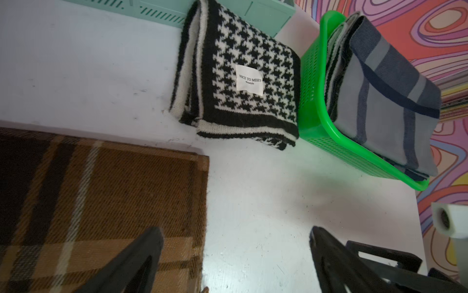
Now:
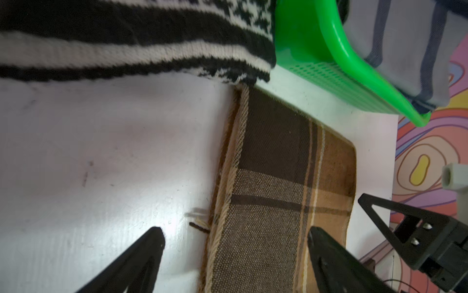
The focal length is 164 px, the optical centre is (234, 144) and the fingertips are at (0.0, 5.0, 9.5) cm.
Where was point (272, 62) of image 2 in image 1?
[297, 136]
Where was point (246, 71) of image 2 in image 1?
[283, 139]
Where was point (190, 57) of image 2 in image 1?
[260, 132]
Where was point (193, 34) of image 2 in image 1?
[263, 124]
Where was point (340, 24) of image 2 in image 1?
[330, 121]
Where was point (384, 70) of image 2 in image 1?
[369, 145]
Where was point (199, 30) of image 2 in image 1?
[266, 122]
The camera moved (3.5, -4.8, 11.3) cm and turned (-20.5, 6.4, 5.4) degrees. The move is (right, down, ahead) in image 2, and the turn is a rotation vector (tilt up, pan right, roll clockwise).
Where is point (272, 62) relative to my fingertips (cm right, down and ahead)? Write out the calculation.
Same point in image 1: (297, 136)
Lens distortion: small
With the camera's turn undone = (297, 136) rotated by (20.5, -6.4, -5.4) degrees = (277, 69)
Shift in y = 69 - 62 = 7 px, too small to triangulate
Estimated depth ≈ 16.4 cm
Right of the camera ≈ 3.8 cm
Down from the camera ≈ -7.6 cm
From the fingertips = (right, down, depth) - fingertips = (3.8, -7.6, 16.4) - (0.0, 5.0, 9.5) = (3.8, -12.6, 6.9) cm
Between the fingers? no
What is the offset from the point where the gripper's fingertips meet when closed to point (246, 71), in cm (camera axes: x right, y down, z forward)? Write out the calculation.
Same point in image 1: (283, 139)
Lens distortion: small
With the camera's turn undone = (283, 139) rotated by (20.5, -6.4, -5.4) degrees = (263, 74)
Shift in x = 263 - 246 = 17 px
Pixels from centre = 263 - 234 = 29 px
Depth = (focal length · move right - pixels from centre · move ahead) / shift = (164 · 3.5 - 29 · 11.3) / 17 = (574 - 327.7) / 17 = 246.3 / 17 = 14.5 cm
Right of the camera ≈ 1.1 cm
Down from the camera ≈ -6.0 cm
From the fingertips = (right, down, depth) - fingertips = (1.1, -6.0, 14.5) - (0.0, 5.0, 9.5) = (1.1, -11.0, 5.0) cm
Between the fingers? no
